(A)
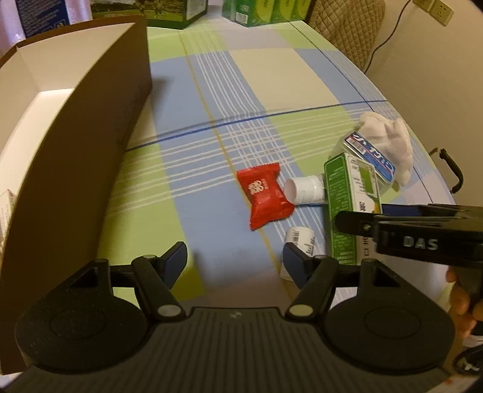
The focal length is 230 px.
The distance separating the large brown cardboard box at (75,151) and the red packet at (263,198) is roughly 17 cm.
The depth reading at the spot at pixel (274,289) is 19 cm.
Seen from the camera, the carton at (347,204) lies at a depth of 18 cm.
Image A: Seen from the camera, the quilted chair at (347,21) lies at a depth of 56 cm.
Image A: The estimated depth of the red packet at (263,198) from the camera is 21 cm.
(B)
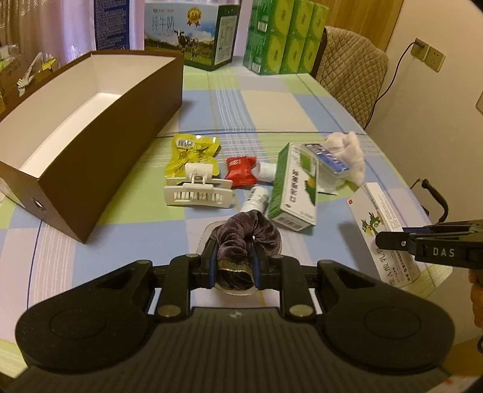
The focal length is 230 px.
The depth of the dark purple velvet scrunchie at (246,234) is 15 cm.
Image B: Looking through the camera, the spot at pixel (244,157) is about 35 cm away.
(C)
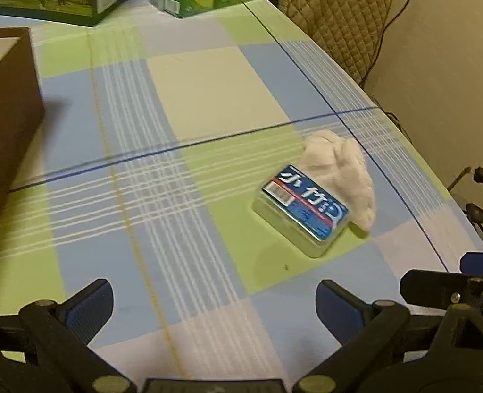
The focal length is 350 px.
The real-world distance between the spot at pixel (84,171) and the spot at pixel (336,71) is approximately 41 cm.
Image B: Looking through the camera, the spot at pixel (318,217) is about 31 cm away.
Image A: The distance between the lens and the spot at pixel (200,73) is 31 cm.
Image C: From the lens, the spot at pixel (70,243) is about 28 cm away.
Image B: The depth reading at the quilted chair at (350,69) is 75 cm.
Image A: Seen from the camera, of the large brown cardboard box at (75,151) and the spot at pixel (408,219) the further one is the large brown cardboard box at (75,151).
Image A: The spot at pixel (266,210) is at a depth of 21 cm.
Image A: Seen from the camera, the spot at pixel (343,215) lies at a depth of 17 cm.
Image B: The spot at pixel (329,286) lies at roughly 7 cm from the camera.
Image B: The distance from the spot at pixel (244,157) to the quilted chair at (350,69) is 76 cm.
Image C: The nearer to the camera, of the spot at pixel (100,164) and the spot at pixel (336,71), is the spot at pixel (100,164).
